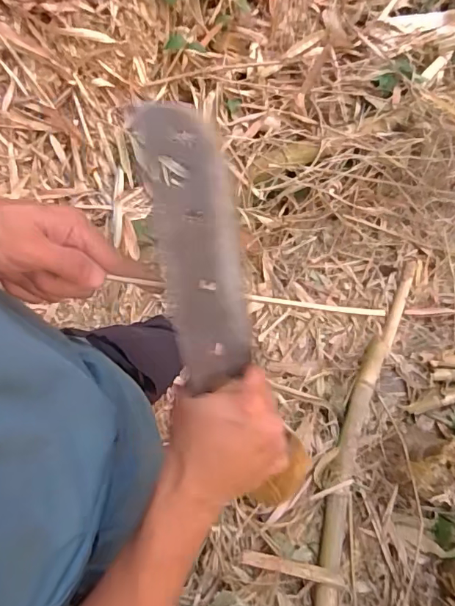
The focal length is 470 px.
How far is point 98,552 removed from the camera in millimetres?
411

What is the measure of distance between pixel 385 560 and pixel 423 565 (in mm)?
99

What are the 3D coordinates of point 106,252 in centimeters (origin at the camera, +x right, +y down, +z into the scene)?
(-9.0, -3.7, 34.8)

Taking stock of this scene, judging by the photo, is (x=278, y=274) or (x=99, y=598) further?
(x=278, y=274)

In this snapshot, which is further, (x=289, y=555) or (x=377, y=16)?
(x=377, y=16)

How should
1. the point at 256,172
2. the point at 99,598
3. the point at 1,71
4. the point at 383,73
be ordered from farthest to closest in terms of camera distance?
the point at 383,73
the point at 256,172
the point at 1,71
the point at 99,598

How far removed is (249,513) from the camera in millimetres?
1285

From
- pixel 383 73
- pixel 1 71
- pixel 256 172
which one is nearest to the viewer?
pixel 1 71

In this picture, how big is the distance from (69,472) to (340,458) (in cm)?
109.0

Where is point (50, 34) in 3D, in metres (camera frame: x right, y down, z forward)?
(-0.464, -0.704, 1.223)

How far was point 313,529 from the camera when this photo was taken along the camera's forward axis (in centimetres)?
131.6

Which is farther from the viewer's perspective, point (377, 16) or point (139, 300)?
point (377, 16)

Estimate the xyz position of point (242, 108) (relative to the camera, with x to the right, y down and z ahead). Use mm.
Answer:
(47, -608, 1458)

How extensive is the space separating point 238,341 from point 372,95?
1.484 m

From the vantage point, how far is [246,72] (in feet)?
4.877

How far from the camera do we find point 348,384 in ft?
4.870

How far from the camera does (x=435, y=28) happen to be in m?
1.669

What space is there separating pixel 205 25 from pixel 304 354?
1046 millimetres

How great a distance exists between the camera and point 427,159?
5.318ft

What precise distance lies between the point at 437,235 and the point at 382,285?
290 mm

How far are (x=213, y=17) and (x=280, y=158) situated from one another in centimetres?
45.5

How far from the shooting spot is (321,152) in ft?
4.727

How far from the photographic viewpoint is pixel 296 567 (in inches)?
49.16
